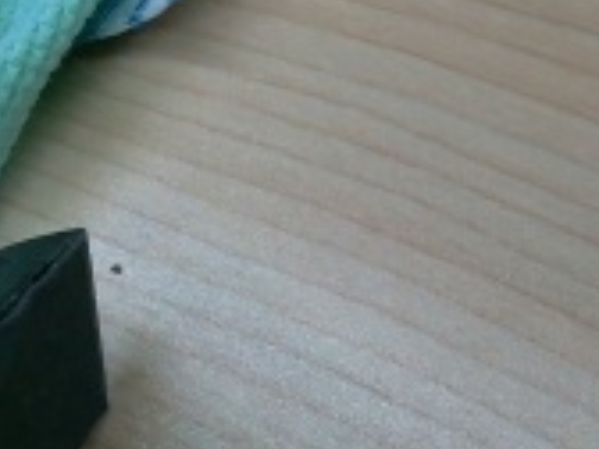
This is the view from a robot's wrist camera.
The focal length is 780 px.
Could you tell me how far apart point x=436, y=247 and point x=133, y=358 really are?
I'd say 4.2 cm.
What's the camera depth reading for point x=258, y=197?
About 11.0 cm.
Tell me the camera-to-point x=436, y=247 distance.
It's 10.4 cm away.
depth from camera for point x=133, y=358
That's 10.2 cm.
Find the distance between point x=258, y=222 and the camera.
Somewhere near 10.9 cm.
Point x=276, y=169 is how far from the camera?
11.2 cm from the camera.
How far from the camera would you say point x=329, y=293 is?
I'd estimate 10.3 cm.
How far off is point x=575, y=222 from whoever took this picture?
Estimated at 10.3 cm.
